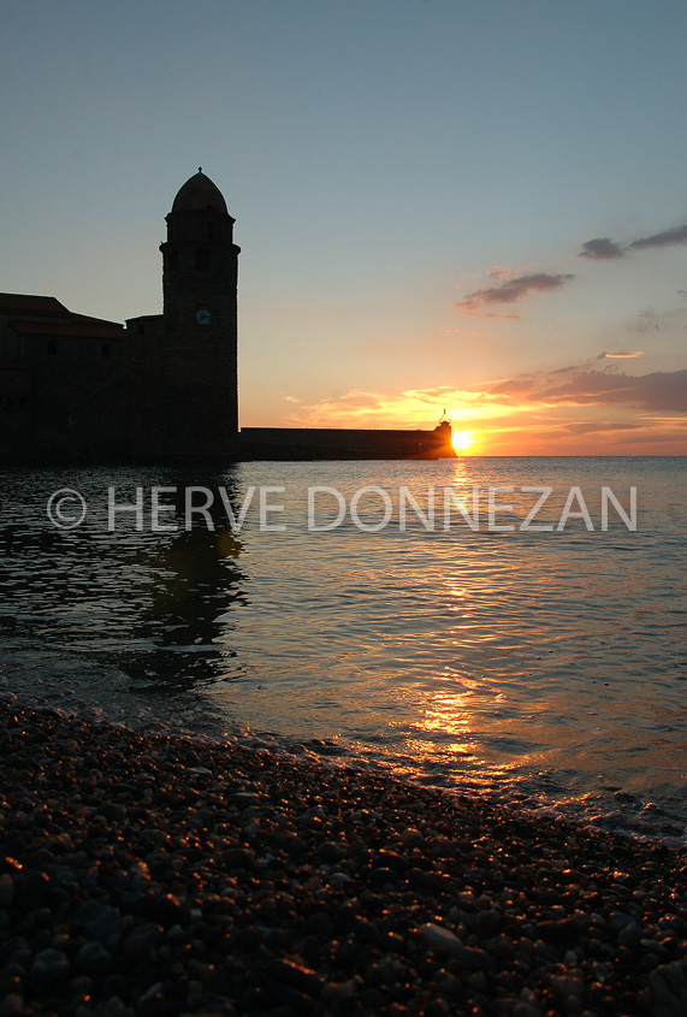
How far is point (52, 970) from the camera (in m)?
2.057
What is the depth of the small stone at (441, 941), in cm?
235.9
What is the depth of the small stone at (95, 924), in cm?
229.3
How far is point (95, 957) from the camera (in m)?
2.127
